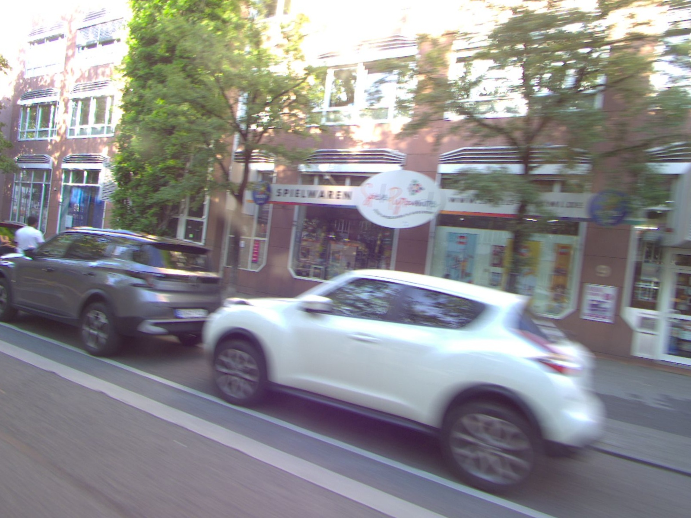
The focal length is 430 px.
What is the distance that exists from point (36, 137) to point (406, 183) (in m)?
22.7

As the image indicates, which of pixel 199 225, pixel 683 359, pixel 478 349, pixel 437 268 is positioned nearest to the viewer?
pixel 478 349

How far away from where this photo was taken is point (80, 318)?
5.68 meters

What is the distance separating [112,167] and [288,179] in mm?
8581

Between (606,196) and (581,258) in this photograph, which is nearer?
(606,196)

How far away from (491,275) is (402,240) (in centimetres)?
278

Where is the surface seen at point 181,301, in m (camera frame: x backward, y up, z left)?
(-5.68, -0.56, 2.22)

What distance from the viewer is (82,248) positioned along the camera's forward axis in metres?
6.02

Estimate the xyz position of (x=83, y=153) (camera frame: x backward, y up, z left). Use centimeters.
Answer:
(-2135, 517, 1327)

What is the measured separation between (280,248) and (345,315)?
11.6 m

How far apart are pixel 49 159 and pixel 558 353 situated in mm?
26680

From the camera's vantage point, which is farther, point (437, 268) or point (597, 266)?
point (437, 268)

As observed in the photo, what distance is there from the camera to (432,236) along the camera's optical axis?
1284cm

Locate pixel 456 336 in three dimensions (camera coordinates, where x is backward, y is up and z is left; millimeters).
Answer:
(-3597, -632, -932)

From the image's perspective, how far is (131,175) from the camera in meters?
16.7

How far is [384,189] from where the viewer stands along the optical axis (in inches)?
473

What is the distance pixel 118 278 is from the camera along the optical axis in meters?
5.43

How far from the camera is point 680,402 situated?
7.05 meters

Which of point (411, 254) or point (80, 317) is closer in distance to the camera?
point (80, 317)

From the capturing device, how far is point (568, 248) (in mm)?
11362

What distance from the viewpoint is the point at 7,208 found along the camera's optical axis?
80.6ft

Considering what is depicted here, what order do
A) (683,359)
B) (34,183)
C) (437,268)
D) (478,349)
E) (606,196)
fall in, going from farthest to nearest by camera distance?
(34,183), (437,268), (683,359), (606,196), (478,349)

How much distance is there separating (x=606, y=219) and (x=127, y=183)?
52.7ft
